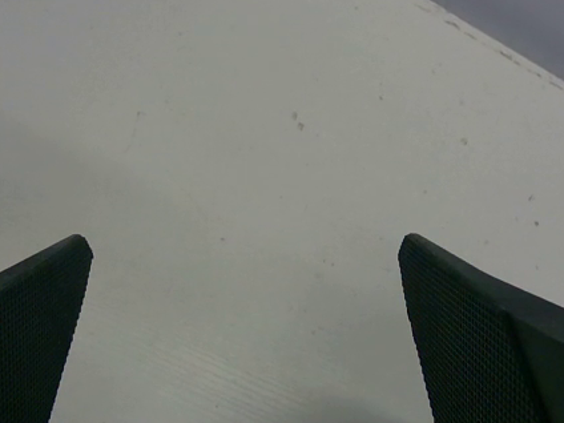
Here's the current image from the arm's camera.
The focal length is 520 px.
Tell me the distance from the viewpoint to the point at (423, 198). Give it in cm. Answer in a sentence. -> The estimated depth of the point at (423, 198) from the camera is 49.1 cm.
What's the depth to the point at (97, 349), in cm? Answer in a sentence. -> The estimated depth of the point at (97, 349) from the camera is 35.4 cm.
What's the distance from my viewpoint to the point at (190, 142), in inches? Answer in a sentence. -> The estimated depth of the point at (190, 142) from the camera is 16.9 in.
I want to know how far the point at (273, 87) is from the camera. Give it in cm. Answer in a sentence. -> From the viewpoint of this photo, the point at (273, 87) is 47.5 cm away.
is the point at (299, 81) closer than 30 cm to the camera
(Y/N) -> N
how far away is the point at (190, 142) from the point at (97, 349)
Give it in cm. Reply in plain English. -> Straight-line distance, the point at (97, 349) to the point at (190, 142): 17.6 cm.
